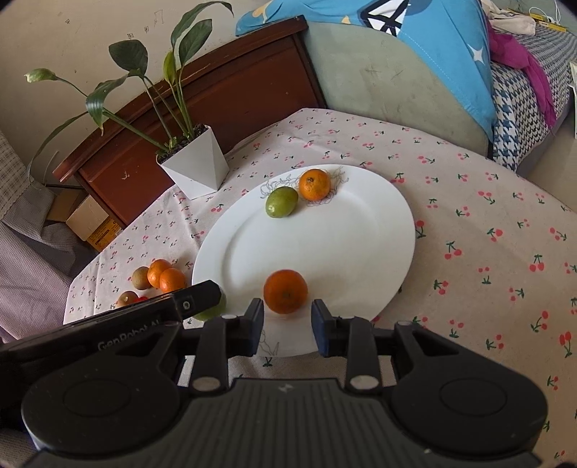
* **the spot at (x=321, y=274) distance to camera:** 21.0 cm.
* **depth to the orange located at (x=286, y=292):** 17.3 cm.
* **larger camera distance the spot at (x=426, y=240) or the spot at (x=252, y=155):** The spot at (x=252, y=155).
